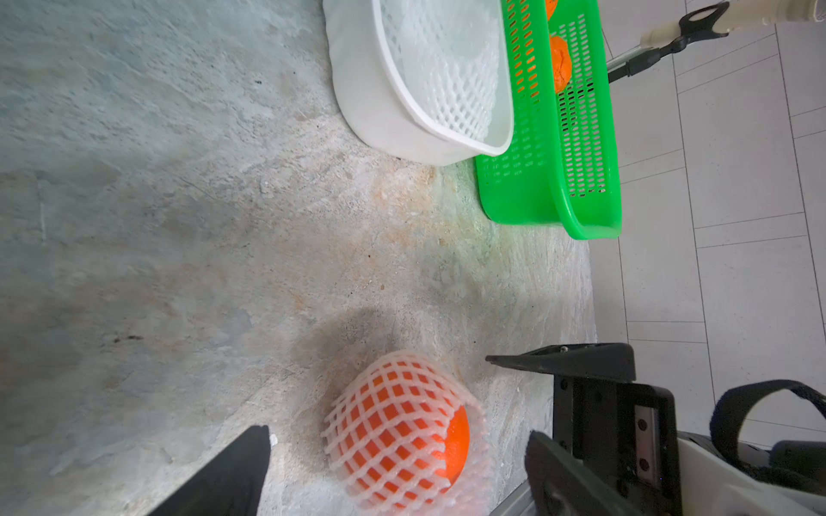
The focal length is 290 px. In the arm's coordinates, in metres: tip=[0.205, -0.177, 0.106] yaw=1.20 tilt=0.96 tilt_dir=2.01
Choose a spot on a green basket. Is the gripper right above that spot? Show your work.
Green basket: pixel (552, 181)
Going straight down, the gripper lands at: (283, 389)
Offset right in the picture: about 0.181 m
Offset up in the picture: about 0.144 m
Picture right, in the arm's axes = (cos(yaw), sin(yaw)) = (cos(1.20), sin(1.20)) = (0.362, 0.932)
Picture up, in the arm's axes = (-sin(yaw), cos(yaw)) = (-0.932, 0.362)
Move = offset right * picture right + offset up * picture up = 0.181 * (0.362, 0.932) + 0.144 * (-0.932, 0.362) = (-0.069, 0.221) m
Goal = tip + move = (0.205, -0.177) + (-0.069, 0.221) = (0.136, 0.044) m
Length of the move = sqrt((-0.069)^2 + 0.221^2) = 0.232 m
Lined up (within 0.02 m)? 0.232 >= 0.02, so no
